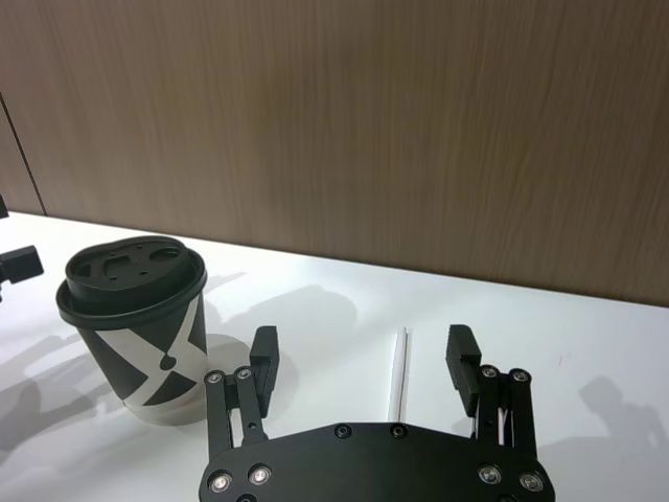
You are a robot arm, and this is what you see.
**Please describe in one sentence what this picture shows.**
A black two-fingered gripper is positioned over a white surface that holds a lidded takeaway cup and a thin white stick-like object, with a brown wood-grain panel behind them.

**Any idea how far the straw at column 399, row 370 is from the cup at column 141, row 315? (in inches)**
7.5 inches

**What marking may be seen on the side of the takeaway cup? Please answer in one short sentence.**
The side of the cup bears a pale X-shaped design with a small dark spot at its centre.

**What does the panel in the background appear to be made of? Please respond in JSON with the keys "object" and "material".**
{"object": "background panel", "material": "wood or wood-effect laminate"}

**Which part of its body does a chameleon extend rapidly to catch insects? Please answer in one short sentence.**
A chameleon rapidly extends its long, sticky tongue to catch insects.

